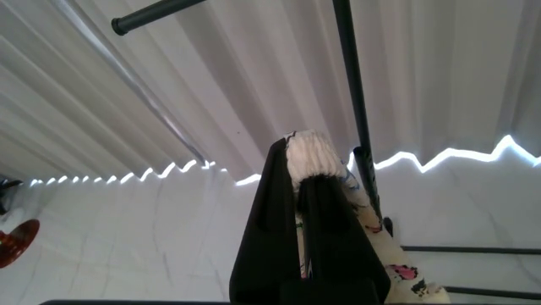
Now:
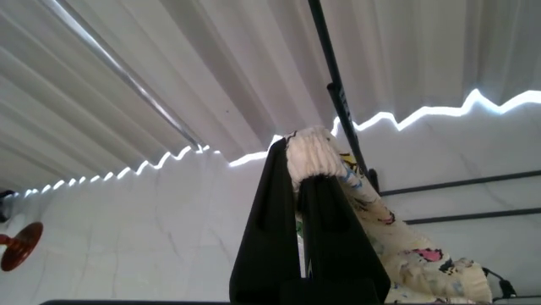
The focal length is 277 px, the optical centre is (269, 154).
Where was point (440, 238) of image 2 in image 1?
out of view
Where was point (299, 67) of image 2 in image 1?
[319, 97]
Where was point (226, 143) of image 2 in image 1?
[233, 162]
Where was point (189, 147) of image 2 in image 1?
[195, 161]
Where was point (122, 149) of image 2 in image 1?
[127, 155]
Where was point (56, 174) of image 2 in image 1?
[59, 170]
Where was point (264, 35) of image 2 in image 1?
[285, 61]
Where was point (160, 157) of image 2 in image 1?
[164, 167]
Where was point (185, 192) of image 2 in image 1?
[186, 209]
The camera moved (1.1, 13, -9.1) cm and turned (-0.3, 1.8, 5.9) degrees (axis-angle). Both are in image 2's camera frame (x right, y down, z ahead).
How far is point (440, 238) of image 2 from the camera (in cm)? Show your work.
Same point in image 1: out of view, so can't triangulate
Estimated depth ≈ 102.9 cm
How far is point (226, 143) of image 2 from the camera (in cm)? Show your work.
Same point in image 1: (233, 162)
Lens distortion: small
Without the rotation = (233, 162) rotated by (0.3, -1.8, -5.9) degrees = (225, 165)
Shift in y = 165 - 143 = 22 px
Pixels from centre = 165 - 154 = 11 px
Depth = (focal length * move down - pixels from centre * move ahead) / shift = (277 * 13 - 11 * (-9.1)) / 22 = (3601 - (-100.1)) / 22 = 3701.1 / 22 = 168.2 cm
